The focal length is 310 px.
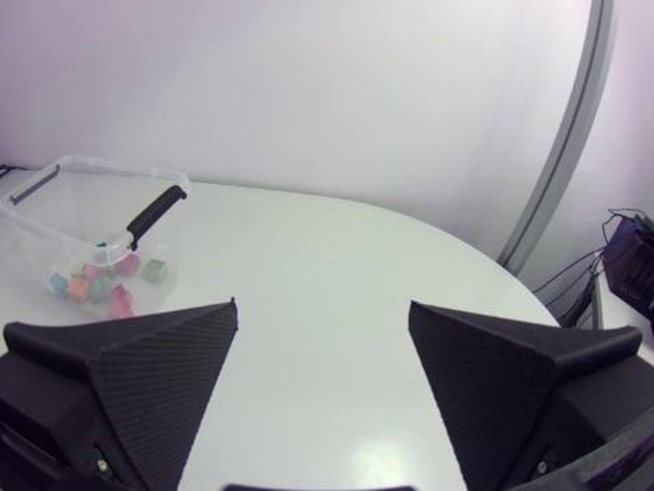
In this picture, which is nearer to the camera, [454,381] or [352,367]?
[454,381]

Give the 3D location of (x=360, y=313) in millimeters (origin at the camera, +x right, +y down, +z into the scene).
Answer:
(54, 110, 494)

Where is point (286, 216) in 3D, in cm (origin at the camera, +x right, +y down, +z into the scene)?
(-8.9, -6.5, 68.2)

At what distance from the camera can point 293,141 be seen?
2.308 ft

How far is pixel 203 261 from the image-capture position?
0.517 m

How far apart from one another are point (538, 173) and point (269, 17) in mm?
873

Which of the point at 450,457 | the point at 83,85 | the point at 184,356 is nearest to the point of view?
the point at 184,356

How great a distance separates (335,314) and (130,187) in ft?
1.236

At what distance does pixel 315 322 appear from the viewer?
46.1cm

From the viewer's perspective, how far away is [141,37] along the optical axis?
1.630 feet

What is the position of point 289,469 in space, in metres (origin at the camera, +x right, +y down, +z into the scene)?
(-0.041, 0.251, 0.278)

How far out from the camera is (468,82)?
625mm

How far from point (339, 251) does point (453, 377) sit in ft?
1.766

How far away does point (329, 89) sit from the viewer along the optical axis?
631 mm

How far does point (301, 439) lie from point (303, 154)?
612 mm

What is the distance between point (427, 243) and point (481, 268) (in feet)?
0.474

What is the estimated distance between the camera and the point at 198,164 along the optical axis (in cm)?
71.8

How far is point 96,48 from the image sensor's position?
48.3 cm

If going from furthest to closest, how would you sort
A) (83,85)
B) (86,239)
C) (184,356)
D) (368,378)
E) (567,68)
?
1. (567,68)
2. (83,85)
3. (86,239)
4. (368,378)
5. (184,356)

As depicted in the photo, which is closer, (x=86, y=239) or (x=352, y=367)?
(x=352, y=367)

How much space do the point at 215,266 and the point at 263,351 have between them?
0.613 feet

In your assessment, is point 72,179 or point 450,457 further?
point 72,179

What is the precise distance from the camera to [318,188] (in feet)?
2.580
